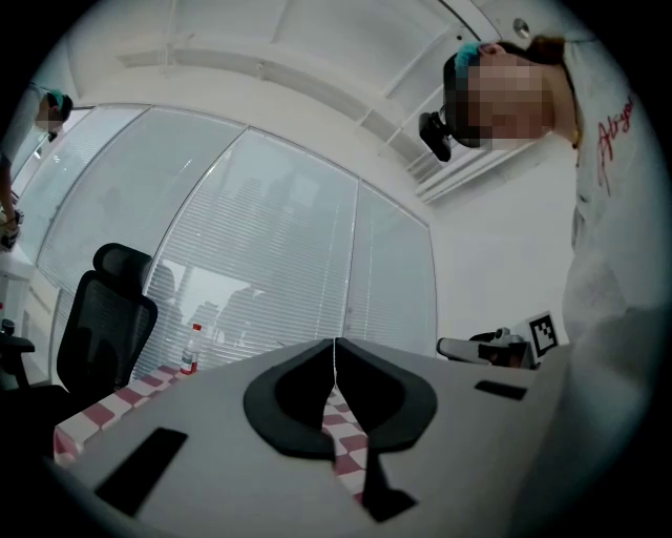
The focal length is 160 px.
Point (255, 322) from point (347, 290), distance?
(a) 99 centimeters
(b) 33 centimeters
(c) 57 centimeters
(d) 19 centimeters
c

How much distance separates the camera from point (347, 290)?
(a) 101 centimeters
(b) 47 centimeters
a

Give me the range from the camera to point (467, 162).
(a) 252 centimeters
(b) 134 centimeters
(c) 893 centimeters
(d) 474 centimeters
b

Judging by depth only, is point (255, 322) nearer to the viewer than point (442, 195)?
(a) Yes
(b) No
a

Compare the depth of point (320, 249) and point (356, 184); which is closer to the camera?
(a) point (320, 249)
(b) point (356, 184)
a

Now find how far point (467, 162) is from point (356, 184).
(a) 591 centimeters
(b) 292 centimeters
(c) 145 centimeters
c

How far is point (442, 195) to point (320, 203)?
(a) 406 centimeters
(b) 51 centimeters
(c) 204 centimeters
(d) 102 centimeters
c

